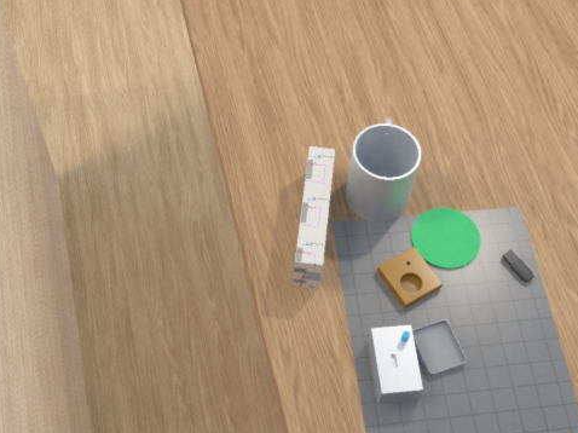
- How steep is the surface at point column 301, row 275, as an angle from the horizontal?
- Around 90 deg.
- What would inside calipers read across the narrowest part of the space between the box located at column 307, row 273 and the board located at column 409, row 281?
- Around 7 cm.
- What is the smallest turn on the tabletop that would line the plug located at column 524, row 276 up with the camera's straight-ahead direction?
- Around 39 deg.
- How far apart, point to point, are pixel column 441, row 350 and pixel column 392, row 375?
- Around 9 cm.
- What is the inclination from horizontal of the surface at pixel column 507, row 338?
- Around 0 deg.
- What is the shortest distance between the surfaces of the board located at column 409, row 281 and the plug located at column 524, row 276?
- Around 10 cm.
